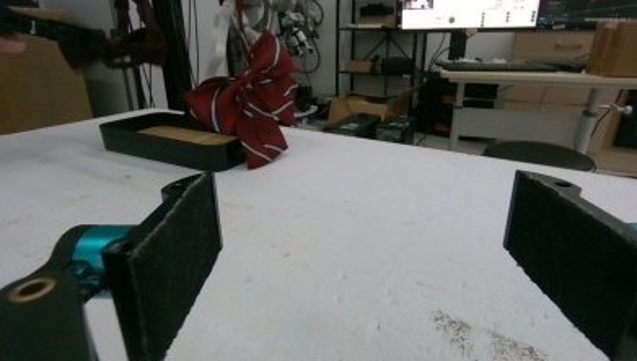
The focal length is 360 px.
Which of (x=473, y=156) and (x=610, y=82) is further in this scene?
(x=610, y=82)

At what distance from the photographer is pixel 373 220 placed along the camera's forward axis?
0.901 ft

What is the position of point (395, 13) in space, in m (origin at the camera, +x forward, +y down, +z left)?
(2.917, -1.395, -0.639)

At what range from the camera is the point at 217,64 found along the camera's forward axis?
36.7cm

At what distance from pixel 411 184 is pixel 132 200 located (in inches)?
9.95

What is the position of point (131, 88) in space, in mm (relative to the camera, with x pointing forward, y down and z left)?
(2103, -545, 1109)

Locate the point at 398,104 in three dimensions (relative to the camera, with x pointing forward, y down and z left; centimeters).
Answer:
(261.1, -56.3, -59.2)

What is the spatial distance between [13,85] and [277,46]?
1.799 meters

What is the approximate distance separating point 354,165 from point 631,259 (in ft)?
1.084

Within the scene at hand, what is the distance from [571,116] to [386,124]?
33.56 inches

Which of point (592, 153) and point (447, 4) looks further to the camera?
point (592, 153)

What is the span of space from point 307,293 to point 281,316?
0.071 ft

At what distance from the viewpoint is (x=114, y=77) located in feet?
6.843

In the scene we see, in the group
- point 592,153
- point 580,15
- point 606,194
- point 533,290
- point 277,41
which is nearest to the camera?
point 533,290

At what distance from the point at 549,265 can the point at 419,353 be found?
95mm

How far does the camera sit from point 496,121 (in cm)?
173.6

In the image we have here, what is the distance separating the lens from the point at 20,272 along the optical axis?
0.218 m

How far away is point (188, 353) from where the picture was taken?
0.162m

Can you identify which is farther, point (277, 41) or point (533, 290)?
point (277, 41)

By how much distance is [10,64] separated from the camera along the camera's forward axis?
1563mm

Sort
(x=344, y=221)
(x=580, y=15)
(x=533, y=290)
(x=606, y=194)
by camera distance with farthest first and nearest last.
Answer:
(x=580, y=15) → (x=606, y=194) → (x=344, y=221) → (x=533, y=290)

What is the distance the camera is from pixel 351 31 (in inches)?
126.33

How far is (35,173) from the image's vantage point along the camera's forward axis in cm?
37.3
